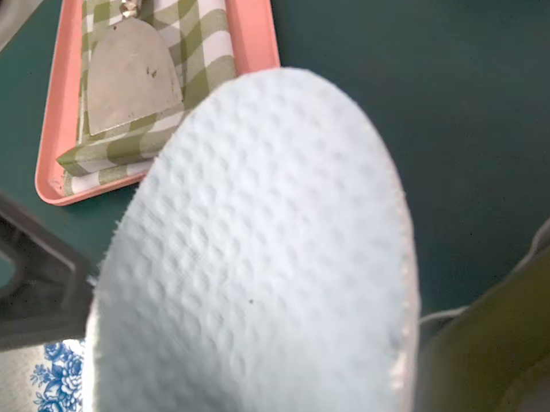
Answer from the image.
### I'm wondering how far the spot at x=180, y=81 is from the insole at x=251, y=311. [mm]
~274 millimetres

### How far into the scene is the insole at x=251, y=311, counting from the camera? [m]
~0.075 metres

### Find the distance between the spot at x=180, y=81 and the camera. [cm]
~31.3 centimetres

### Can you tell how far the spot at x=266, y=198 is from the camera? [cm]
~7.8 centimetres

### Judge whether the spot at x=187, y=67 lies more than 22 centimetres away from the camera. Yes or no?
Yes

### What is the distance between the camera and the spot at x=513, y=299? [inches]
~6.7 inches

